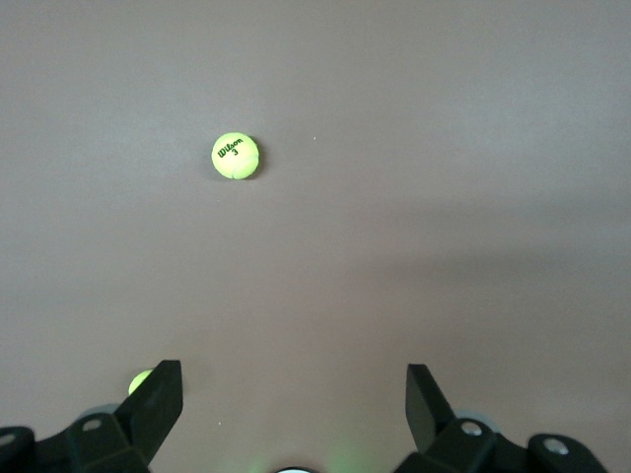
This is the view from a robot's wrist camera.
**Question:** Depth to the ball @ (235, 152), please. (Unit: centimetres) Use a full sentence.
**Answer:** Along the camera's viewing axis, the ball @ (235, 152) is 54.8cm out.

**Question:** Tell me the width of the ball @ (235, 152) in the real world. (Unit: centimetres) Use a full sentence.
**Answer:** The ball @ (235, 152) is roughly 6.7cm across.

